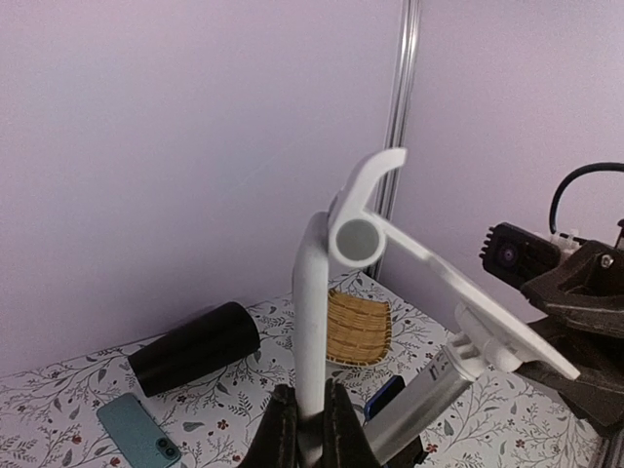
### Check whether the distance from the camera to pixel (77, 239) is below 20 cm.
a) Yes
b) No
b)

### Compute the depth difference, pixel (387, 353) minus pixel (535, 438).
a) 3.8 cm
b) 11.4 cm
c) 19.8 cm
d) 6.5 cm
c)

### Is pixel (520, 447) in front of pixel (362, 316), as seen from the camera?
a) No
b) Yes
b)

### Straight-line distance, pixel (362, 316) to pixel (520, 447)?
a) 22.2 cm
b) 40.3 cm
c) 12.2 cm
b)

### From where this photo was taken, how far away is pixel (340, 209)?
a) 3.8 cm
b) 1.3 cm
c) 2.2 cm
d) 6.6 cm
d)

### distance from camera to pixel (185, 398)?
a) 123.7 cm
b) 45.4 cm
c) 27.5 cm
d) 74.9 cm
b)

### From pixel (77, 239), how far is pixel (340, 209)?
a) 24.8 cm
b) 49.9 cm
b)

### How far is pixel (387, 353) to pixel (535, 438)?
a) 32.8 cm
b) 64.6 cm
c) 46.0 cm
a)

